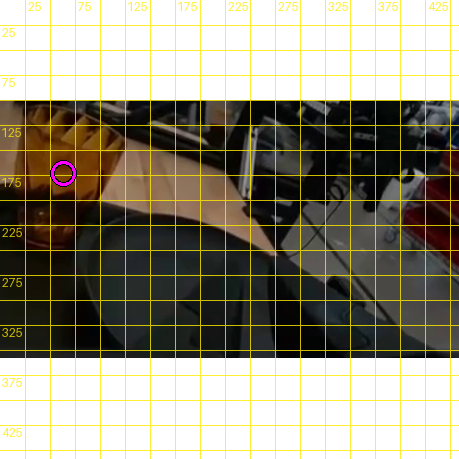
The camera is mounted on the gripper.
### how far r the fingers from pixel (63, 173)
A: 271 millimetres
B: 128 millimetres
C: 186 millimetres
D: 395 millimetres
A: 271 millimetres

